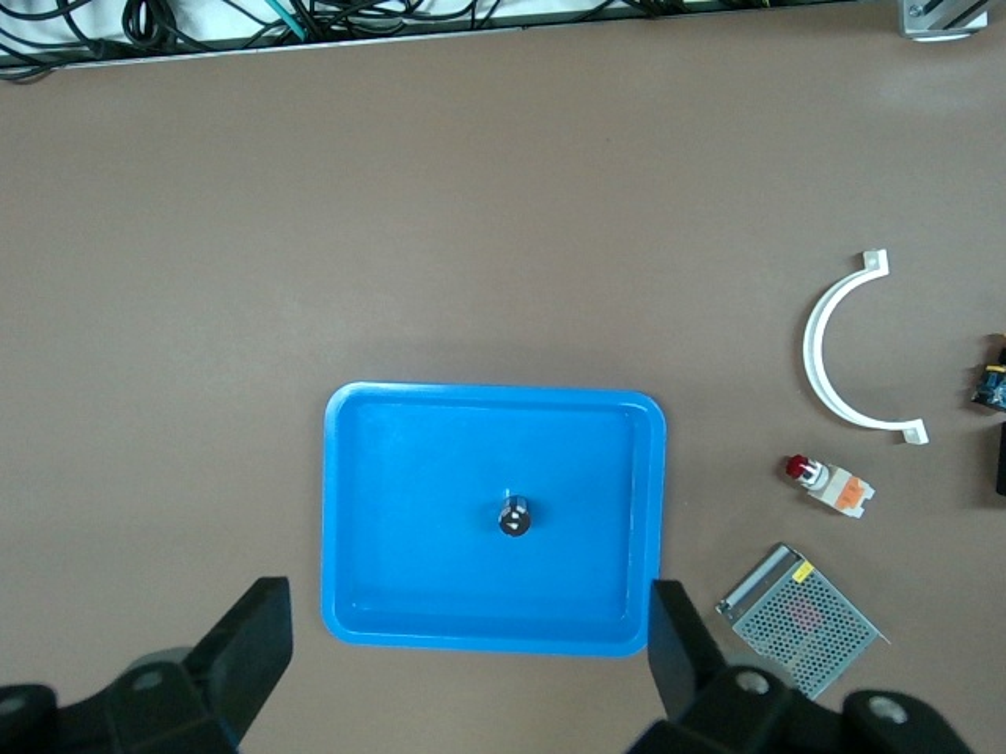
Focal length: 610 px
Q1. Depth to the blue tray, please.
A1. 62.7 cm

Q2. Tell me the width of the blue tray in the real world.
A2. 33.7 cm

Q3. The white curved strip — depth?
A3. 59.6 cm

